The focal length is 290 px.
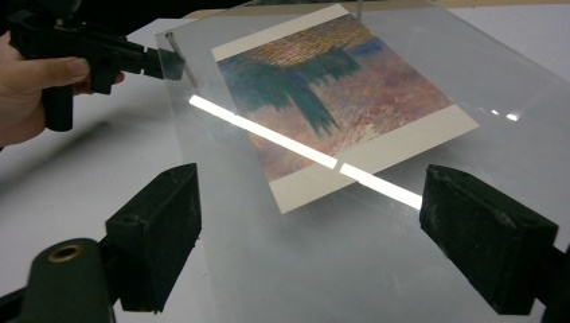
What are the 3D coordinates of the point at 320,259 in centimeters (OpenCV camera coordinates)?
(2.0, 5.5, 16.5)

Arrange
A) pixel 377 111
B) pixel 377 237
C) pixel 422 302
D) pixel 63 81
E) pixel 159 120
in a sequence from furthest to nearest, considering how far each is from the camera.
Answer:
pixel 159 120
pixel 63 81
pixel 377 111
pixel 377 237
pixel 422 302

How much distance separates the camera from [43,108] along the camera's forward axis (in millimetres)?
287

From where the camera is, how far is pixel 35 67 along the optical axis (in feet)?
0.762

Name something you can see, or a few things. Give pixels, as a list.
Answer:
- acrylic (350, 268)

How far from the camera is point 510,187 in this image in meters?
0.169

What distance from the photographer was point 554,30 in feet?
0.894

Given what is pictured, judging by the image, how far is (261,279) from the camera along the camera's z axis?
0.165 meters

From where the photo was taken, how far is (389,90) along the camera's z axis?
0.210m

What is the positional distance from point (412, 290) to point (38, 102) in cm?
34.9

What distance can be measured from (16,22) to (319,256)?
0.964 ft

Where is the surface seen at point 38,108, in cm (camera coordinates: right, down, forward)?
(-23.9, -5.1, 28.2)

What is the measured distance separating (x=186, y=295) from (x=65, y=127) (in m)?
0.245

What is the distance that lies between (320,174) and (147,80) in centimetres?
35.3

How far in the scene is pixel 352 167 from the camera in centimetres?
17.3

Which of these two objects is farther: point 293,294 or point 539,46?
point 539,46

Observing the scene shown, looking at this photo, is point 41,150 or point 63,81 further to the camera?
point 41,150

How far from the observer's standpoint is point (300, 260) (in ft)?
0.549
